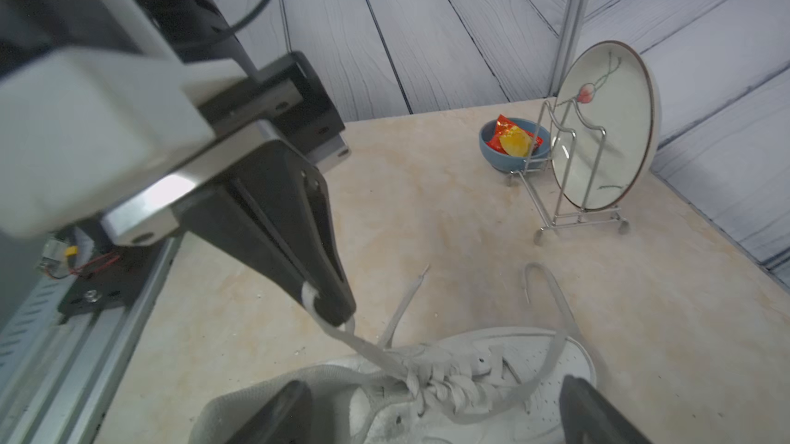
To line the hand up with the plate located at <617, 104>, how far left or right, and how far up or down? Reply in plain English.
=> The lateral and vertical move bringing the gripper in line with the plate is 186mm to the right and 34mm up.
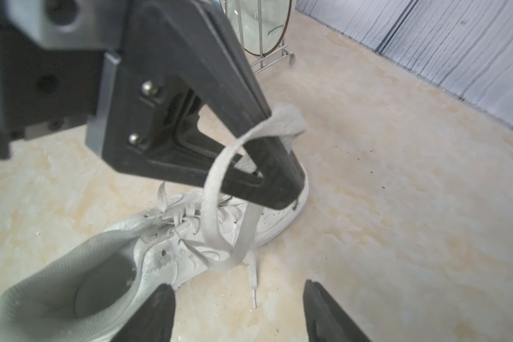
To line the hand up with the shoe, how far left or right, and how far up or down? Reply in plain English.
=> The lateral and vertical move bringing the gripper in line with the shoe is 147mm to the left and 85mm down.
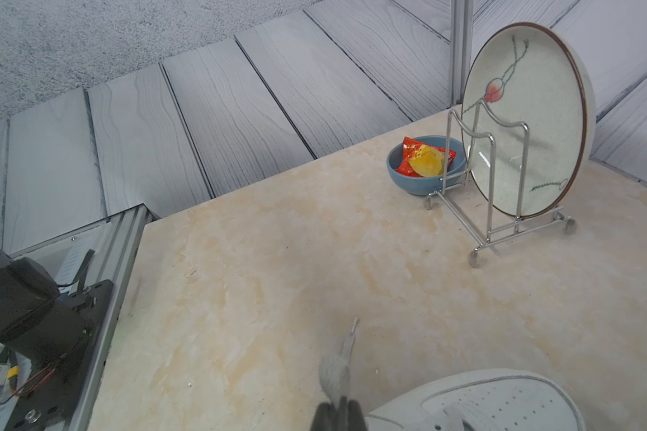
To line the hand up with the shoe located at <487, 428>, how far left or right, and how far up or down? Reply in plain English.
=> The lateral and vertical move bringing the gripper in line with the shoe located at <487, 428> is 92mm to the right and 97mm down.
